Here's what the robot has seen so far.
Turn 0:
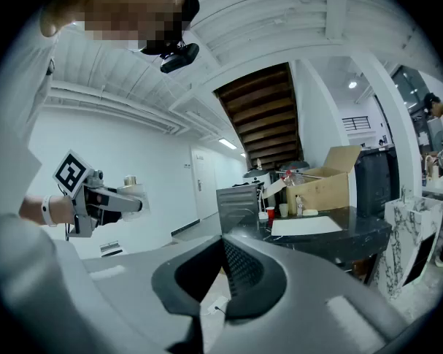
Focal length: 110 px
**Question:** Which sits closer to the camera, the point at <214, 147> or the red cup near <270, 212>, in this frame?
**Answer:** the red cup near <270, 212>

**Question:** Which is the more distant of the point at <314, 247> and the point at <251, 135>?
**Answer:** the point at <251, 135>

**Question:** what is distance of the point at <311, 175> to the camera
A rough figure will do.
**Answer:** 1.2m

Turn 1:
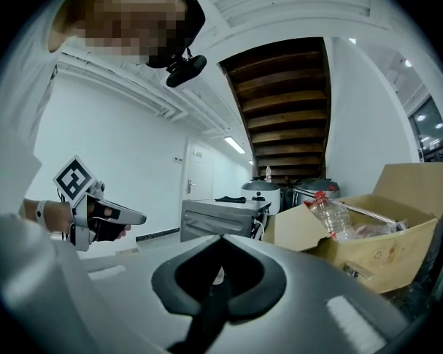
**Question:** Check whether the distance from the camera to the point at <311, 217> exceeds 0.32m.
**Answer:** yep

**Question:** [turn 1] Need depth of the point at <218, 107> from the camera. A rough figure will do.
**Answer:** 2.0m

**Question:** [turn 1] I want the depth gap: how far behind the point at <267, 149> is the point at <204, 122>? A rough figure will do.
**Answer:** 0.4m

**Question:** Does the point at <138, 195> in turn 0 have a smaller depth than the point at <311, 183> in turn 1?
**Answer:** yep

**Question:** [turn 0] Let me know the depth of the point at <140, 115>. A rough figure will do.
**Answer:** 1.5m

